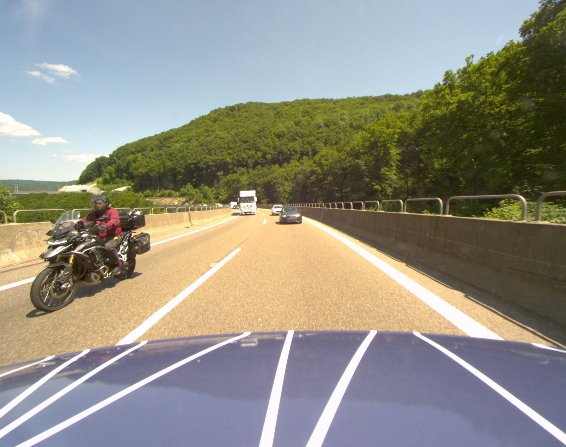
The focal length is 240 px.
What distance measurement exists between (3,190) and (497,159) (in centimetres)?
4540

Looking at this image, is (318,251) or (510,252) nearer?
(510,252)

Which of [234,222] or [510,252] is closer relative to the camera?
[510,252]

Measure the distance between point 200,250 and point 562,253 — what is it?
31.1ft

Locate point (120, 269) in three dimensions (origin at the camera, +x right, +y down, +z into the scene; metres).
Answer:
(-3.25, 0.90, 5.06)

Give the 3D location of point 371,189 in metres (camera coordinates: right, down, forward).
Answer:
(28.91, -11.08, 78.51)

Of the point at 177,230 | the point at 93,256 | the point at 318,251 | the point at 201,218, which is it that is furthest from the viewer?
the point at 201,218

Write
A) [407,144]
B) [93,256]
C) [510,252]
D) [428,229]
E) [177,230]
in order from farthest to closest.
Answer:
[407,144] > [177,230] > [428,229] > [93,256] > [510,252]

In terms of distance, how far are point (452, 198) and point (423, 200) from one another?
6.76 meters

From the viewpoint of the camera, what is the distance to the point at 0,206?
12.0 meters

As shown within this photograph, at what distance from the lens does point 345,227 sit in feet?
43.6

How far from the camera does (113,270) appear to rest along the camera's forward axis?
15.7 ft

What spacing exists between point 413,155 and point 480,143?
44342mm

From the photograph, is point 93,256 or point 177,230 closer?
point 93,256

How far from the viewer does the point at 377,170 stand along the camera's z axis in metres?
70.9

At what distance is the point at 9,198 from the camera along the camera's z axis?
1142 cm

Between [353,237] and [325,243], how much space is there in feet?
6.42

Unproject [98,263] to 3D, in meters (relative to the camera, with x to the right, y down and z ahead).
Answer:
(-3.12, 0.68, 4.29)

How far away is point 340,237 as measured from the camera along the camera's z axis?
11252mm

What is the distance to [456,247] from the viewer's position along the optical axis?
4604mm

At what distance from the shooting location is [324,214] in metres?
20.4

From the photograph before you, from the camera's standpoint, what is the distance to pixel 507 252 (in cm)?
352

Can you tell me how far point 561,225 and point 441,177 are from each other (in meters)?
75.6
